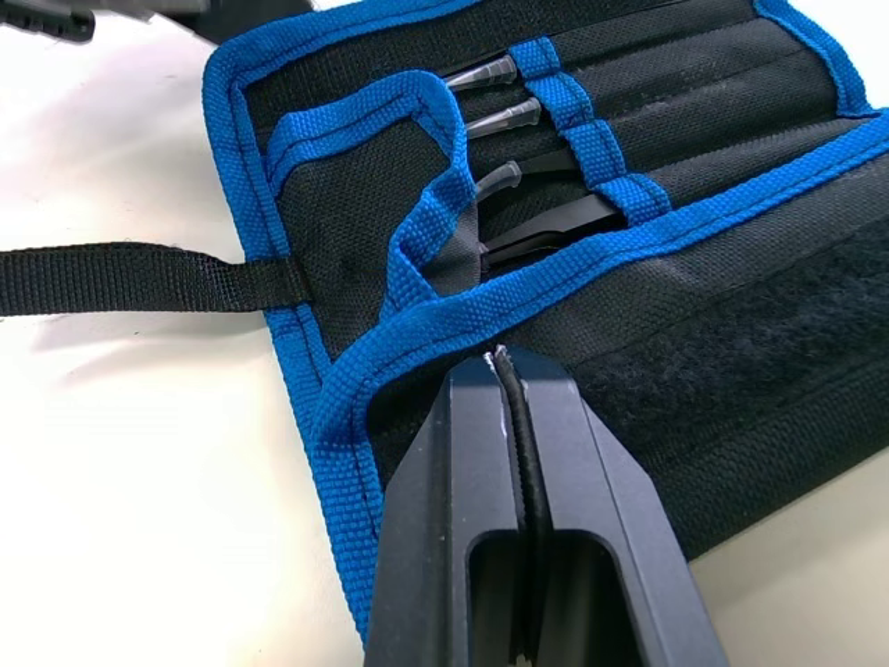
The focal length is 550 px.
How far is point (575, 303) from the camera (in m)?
0.111
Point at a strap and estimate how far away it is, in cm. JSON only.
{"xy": [140, 277], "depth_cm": 12.2}
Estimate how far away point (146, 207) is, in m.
0.153
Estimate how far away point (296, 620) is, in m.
0.095
